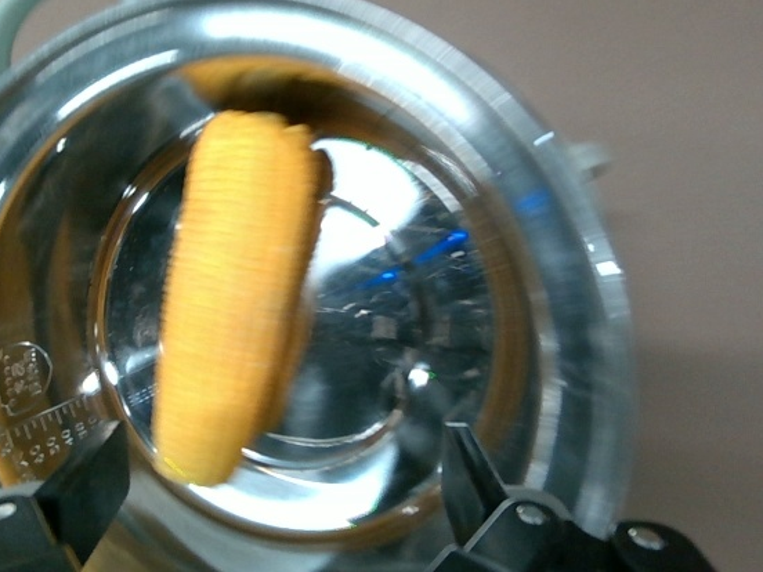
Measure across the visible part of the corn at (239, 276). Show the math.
True span ≈ 13.4 cm
Endpoints: (203, 486), (267, 114)
Apparent span = √((267 − 203)² + (486 − 114)²) = 377 px
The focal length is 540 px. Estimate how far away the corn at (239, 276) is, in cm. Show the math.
Distance = focal length × true span / apparent span = 540 × 13.4 / 377 = 19.2 cm
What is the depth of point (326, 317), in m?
0.256
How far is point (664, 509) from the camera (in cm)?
25.7
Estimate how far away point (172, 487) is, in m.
0.228
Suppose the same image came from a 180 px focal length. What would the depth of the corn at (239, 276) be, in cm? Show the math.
Distance = focal length × true span / apparent span = 180 × 13.4 / 377 = 6.4 cm
